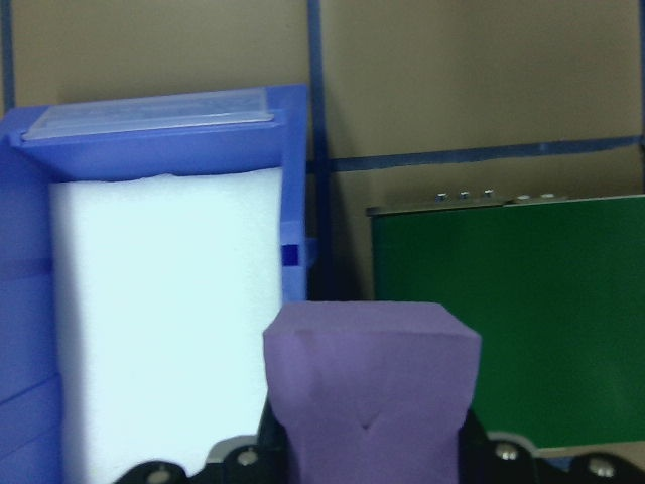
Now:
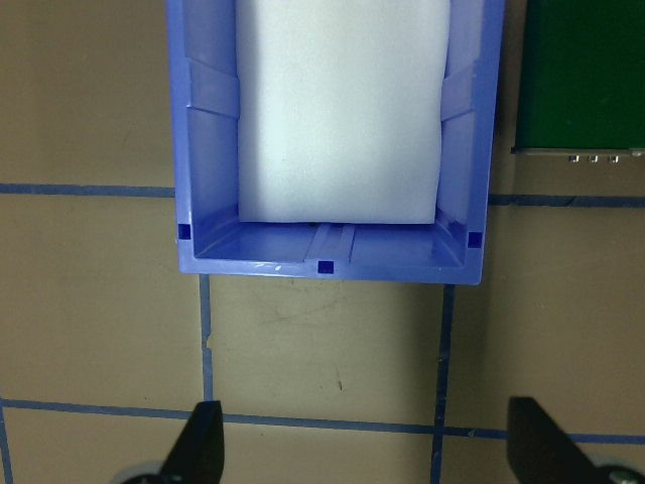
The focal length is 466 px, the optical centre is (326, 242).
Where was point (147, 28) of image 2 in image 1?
out of view
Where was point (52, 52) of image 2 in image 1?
out of view
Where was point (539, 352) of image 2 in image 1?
out of view
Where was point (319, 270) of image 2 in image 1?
out of view
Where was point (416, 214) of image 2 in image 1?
out of view
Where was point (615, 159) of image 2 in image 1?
out of view
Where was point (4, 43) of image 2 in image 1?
out of view
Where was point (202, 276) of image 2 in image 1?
out of view
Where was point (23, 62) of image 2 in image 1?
out of view
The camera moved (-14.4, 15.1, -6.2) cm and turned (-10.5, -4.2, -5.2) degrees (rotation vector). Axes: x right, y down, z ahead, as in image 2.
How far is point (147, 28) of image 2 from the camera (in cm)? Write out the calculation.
Match in image 1: out of view, so can't triangulate
Depth by eye ~ 39.3 cm
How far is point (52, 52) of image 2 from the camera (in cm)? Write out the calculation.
Match in image 1: out of view, so can't triangulate
Depth by eye ~ 40.5 cm
